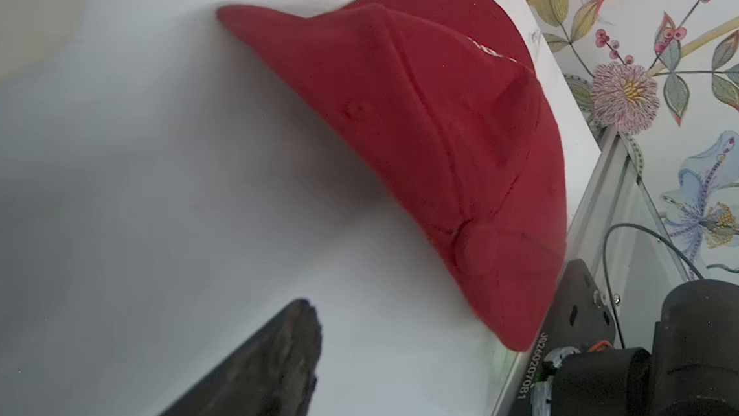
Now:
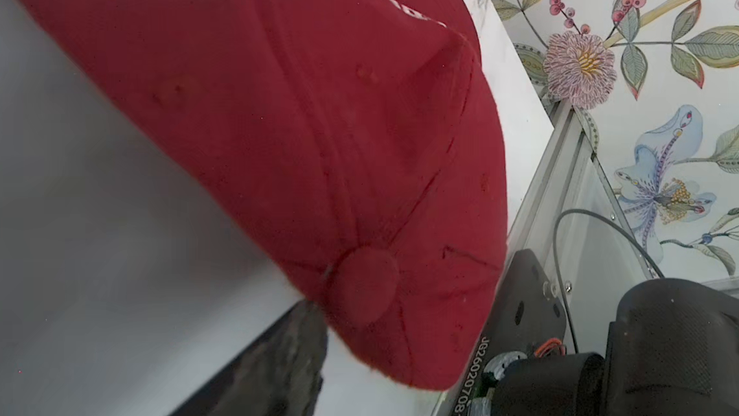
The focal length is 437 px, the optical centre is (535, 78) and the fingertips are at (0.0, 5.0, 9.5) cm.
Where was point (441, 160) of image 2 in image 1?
[522, 164]
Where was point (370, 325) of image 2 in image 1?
[479, 276]
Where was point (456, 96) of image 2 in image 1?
[530, 118]
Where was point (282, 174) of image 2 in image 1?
[421, 167]
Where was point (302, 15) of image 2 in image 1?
[425, 57]
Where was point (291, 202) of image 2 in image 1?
[427, 186]
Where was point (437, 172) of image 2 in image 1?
[519, 173]
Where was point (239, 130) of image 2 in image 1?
[394, 137]
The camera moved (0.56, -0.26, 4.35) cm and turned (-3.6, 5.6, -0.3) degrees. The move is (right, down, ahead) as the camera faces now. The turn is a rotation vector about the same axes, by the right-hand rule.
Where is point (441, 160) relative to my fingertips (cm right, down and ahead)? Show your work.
In image 1: (522, 164)
Lens distortion: small
Without the rotation = (522, 164) rotated by (3.6, -5.6, 0.3) degrees = (479, 136)
Parallax in x = 479 - 441 = 38 px
Pixels from centre = 479 - 535 = -56 px
Depth = (focal length * move right - pixels from centre * move ahead) / parallax = (437 * 0.56 - (-56) * 4.35) / 38 = (244.72 - (-243.6)) / 38 = 488.32 / 38 = 12.9 cm
Right of the camera = (x - centre x) * depth / focal length = (441 - 535) * 12.9 / 437 = -2.8 cm
Down from the camera = (y - centre y) * depth / focal length = (160 - 78) * 12.9 / 437 = 2.4 cm
Offset = (right, down, depth) - fingertips = (-2.8, 2.4, 12.9) - (0.0, 5.0, 9.5) = (-2.8, -2.6, 3.4) cm
Would closing now pinch that exact spot? no
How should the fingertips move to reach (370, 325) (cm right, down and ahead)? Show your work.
In image 1: (479, 276)
Lens distortion: small
Without the rotation = (479, 276) rotated by (3.6, -5.6, 0.3) degrees = (436, 246)
Parallax in y = 246 - 325 = -79 px
Pixels from centre = 246 - 78 = 168 px
Depth = (focal length * move down - pixels from centre * move ahead) / parallax = (437 * (-0.26) - 168 * 4.35) / (-79) = (-113.62 - 730.8) / (-79) = -844.42 / (-79) = 10.7 cm
Right of the camera: about -4.0 cm
Down from the camera: about 5.7 cm
Offset = (right, down, depth) - fingertips = (-4.0, 5.7, 10.7) - (0.0, 5.0, 9.5) = (-4.0, 0.7, 1.2) cm
Would closing now pinch that exact spot? maybe
